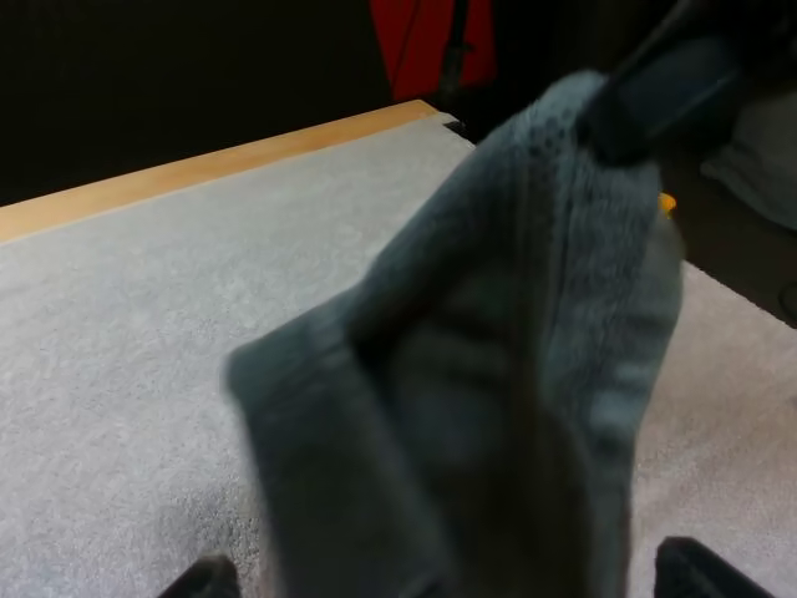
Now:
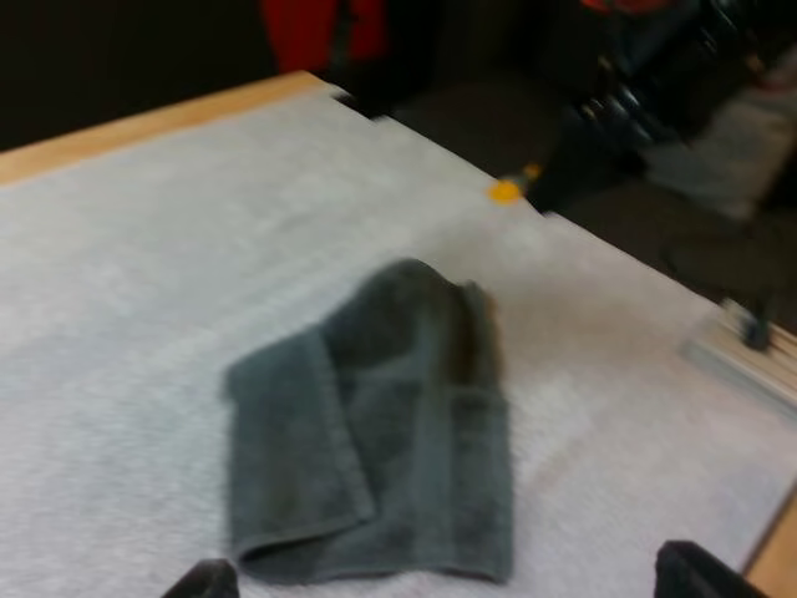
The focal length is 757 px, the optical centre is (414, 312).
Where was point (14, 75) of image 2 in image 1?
[151, 96]
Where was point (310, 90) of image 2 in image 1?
[423, 118]
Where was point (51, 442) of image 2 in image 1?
[175, 447]
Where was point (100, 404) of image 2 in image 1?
[220, 413]
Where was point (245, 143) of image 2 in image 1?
[361, 169]
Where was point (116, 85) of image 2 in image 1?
[242, 108]
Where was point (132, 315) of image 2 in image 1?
[252, 330]
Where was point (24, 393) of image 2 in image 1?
[153, 398]
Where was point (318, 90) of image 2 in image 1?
[430, 118]
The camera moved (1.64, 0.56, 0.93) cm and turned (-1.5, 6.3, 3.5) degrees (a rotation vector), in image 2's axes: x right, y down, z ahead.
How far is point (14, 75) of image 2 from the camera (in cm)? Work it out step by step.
Same point in image 1: (151, 96)
Lens distortion: small
Corrected for the turn = (151, 96) rotated by (1.5, -6.3, -3.5) degrees = (37, 84)
Shift in x = 37 − 14 = 23 px
Pixels from centre = 37 − 414 = -377 px
Depth = (focal length × move right − pixels from centre × move ahead) ÷ shift = (757 × 1.64 − (-377) × 0.93) ÷ 23 = (1241.48 − (-350.61)) ÷ 23 = 1592.09 ÷ 23 = 69.2 cm
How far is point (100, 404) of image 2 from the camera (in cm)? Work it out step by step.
Same point in image 1: (220, 413)
Lens distortion: small
Corrected for the turn = (220, 413) rotated by (1.5, -6.3, -3.5) degrees = (135, 411)
Shift in x = 135 − 100 = 35 px
Pixels from centre = 135 − 414 = -279 px
Depth = (focal length × move right − pixels from centre × move ahead) ÷ shift = (757 × 1.64 − (-279) × 0.93) ÷ 35 = (1241.48 − (-259.47)) ÷ 35 = 1500.95 ÷ 35 = 42.9 cm
